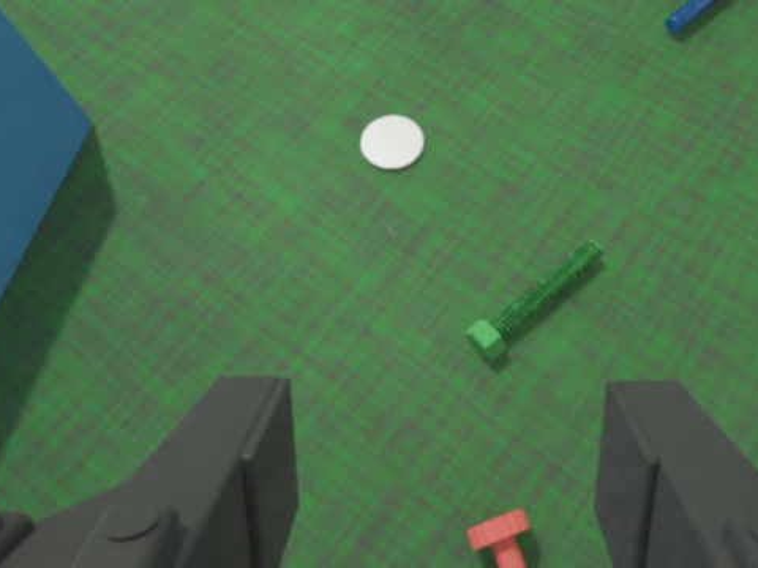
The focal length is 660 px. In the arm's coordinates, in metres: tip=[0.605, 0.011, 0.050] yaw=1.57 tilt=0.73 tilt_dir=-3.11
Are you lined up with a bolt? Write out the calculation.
Bolt: at (529, 302)
Going straight down, the gripper lands at: (451, 494)
Error right in the picture: about 0.021 m
Error up in the picture: about 0.049 m
Picture right, in the arm's axes = (cos(yaw), sin(yaw)) = (cos(1.57), sin(1.57)) = (0.001, 1.000)
Picture up, in the arm's axes = (-sin(yaw), cos(yaw)) = (-1.000, 0.001)
Move = error right * picture right + error up * picture up = 0.021 * (0.001, 1.000) + 0.049 * (-1.000, 0.001) = (-0.049, 0.021) m
Target = tip + move = (0.605, 0.011) + (-0.049, 0.021) = (0.556, 0.032) m
Distance to move = sqrt((-0.049)^2 + 0.021^2) = 0.053 m
Lined up (within 0.02 m)? 0.053 >= 0.02, so no
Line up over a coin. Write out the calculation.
Coin: at (392, 142)
Going straight down, the gripper lands at: (451, 494)
Error right in the picture: about -0.019 m
Error up in the picture: about 0.105 m
Picture right, in the arm's axes = (cos(yaw), sin(yaw)) = (cos(1.57), sin(1.57)) = (0.001, 1.000)
Picture up, in the arm's axes = (-sin(yaw), cos(yaw)) = (-1.000, 0.001)
Move = error right * picture right + error up * picture up = -0.019 * (0.001, 1.000) + 0.105 * (-1.000, 0.001) = (-0.105, -0.019) m
Target = tip + move = (0.605, 0.011) + (-0.105, -0.019) = (0.500, -0.008) m
Distance to move = sqrt((-0.105)^2 + (-0.019)^2) = 0.107 m
Lined up already (within 0.02 m)? 0.107 >= 0.02, so no
